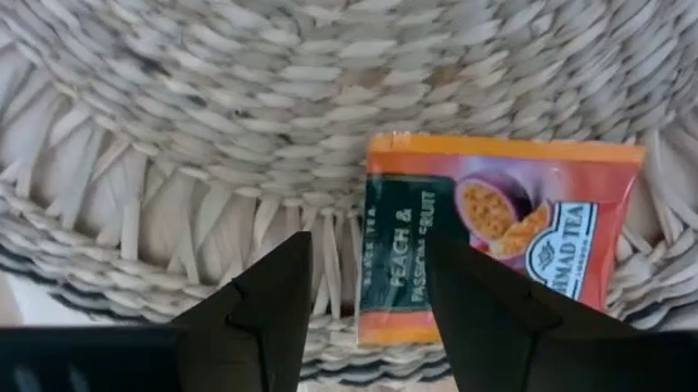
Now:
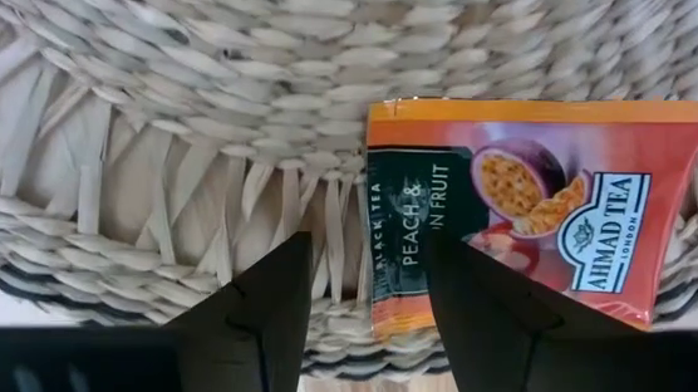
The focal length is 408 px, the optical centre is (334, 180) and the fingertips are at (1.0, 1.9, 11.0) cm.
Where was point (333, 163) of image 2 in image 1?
[328, 201]
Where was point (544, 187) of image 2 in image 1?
[514, 213]
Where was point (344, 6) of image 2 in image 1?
[332, 73]
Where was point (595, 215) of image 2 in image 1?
[555, 238]
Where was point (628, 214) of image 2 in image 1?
[581, 237]
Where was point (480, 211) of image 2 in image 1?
[462, 234]
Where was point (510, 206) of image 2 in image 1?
[487, 229]
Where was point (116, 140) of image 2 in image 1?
[150, 184]
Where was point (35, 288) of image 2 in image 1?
[89, 303]
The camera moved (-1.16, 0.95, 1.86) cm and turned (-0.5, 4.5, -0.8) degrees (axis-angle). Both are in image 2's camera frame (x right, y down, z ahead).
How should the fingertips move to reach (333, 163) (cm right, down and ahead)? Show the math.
In image 1: (328, 201)
Lens distortion: small
Without the rotation = (328, 201) rotated by (0.5, -4.5, 0.8) degrees = (296, 197)
Parallax in x = 296 − 333 = -37 px
Pixels from centre = 296 − 334 = -38 px
Depth = (focal length × move right − pixels from centre × move ahead) / parallax = (408 × (-1.16) − (-38) × 1.86) / (-37) = (-473.28 − (-70.68)) / (-37) = -402.6 / (-37) = 10.9 cm
Right of the camera = (x − centre x) × depth / focal length = (333 − 334) × 10.9 / 408 = 0.0 cm
Down from the camera = (y − centre y) × depth / focal length = (163 − 180) × 10.9 / 408 = -0.5 cm
Offset = (right, down, depth) − fingertips = (0.0, -0.5, 10.9) − (1.0, 1.9, 11.0) = (-1.0, -2.4, -0.1) cm
Between the fingers? no
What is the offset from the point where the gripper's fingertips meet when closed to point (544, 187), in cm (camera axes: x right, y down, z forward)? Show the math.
In image 1: (514, 213)
Lens distortion: small
Without the rotation = (514, 213) rotated by (0.5, -4.5, 0.8) degrees = (476, 211)
Parallax in x = 476 − 544 = -68 px
Pixels from centre = 476 − 334 = 142 px
Depth = (focal length × move right − pixels from centre × move ahead) / parallax = (408 × (-1.16) − 142 × 1.86) / (-68) = (-473.28 − 264.12) / (-68) = -737.4 / (-68) = 10.8 cm
Right of the camera = (x − centre x) × depth / focal length = (544 − 334) × 10.8 / 408 = 5.6 cm
Down from the camera = (y − centre y) × depth / focal length = (187 − 180) × 10.8 / 408 = 0.2 cm
Offset = (right, down, depth) − fingertips = (5.6, 0.2, 10.8) − (1.0, 1.9, 11.0) = (4.6, -1.7, -0.2) cm
Between the fingers? maybe
